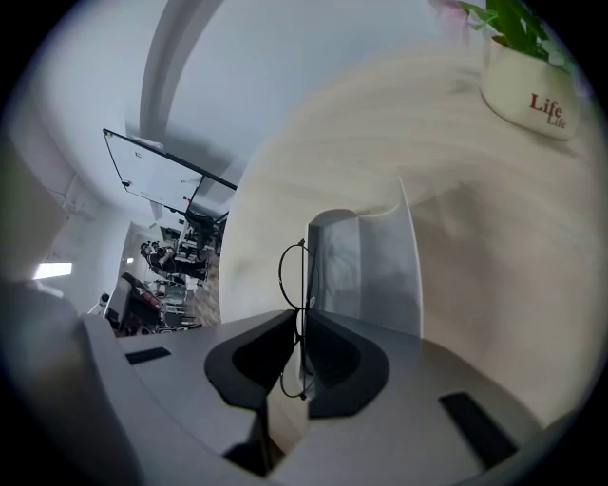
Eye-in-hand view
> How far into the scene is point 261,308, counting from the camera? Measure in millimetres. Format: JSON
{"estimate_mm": 196}
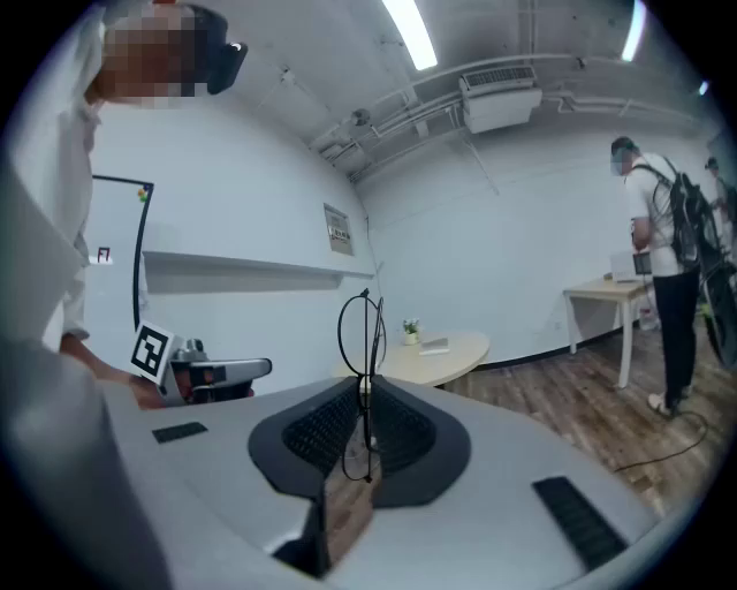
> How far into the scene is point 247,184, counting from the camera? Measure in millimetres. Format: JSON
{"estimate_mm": 920}
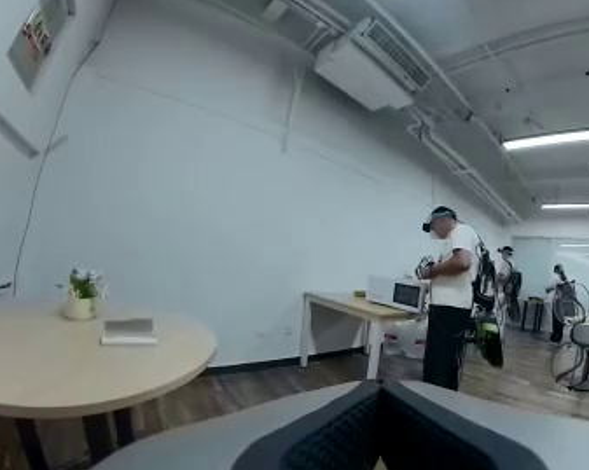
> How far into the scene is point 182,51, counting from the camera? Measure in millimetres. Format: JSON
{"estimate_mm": 1983}
